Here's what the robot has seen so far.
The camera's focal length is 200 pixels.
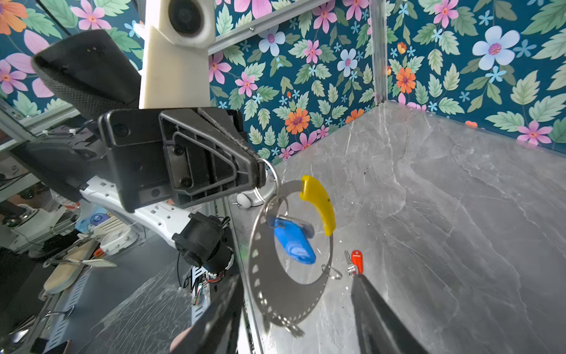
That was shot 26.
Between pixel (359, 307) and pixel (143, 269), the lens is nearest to pixel (359, 307).
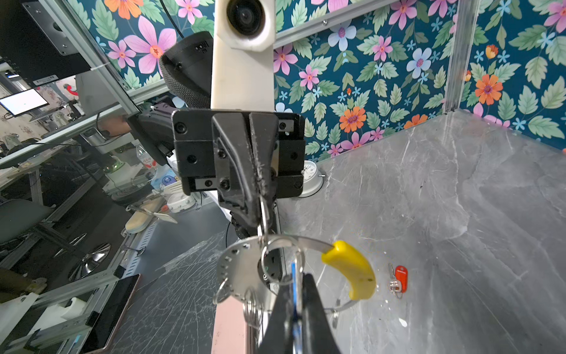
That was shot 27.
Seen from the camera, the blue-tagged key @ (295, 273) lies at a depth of 8.6 cm.
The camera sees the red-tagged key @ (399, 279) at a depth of 38.0 cm.
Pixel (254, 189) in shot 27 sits 9.1 cm from the camera.
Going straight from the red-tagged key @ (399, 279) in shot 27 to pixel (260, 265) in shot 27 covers 37.1 cm.
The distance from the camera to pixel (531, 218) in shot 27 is 39.2 cm.
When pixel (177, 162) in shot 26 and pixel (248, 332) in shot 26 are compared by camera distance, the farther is pixel (248, 332) in shot 26.
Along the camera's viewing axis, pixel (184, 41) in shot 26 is 12.8 cm out.
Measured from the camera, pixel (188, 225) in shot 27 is 67.4 cm away.
